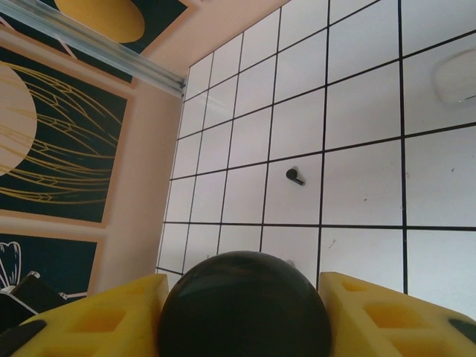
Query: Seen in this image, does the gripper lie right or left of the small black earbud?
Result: left
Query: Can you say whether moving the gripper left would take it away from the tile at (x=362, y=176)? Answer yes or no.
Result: Yes.
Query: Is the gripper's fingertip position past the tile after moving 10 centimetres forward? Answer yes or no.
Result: No.
